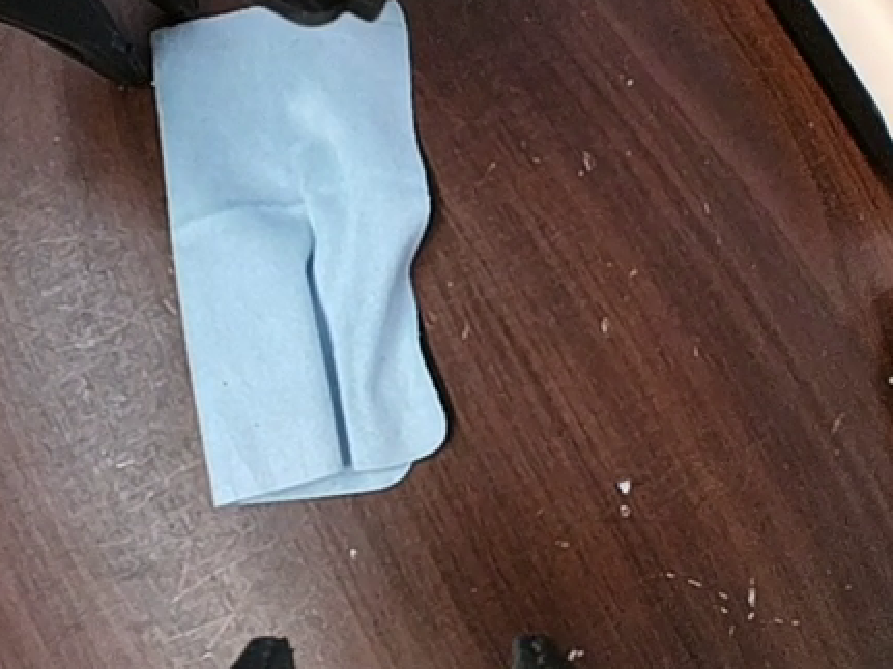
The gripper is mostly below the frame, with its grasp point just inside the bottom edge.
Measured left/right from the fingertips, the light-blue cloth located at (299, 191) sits 2.6 centimetres to the left.
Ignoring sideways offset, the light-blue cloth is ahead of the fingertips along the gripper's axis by 11.5 centimetres.
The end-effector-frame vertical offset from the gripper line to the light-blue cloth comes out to 3.8 centimetres up.
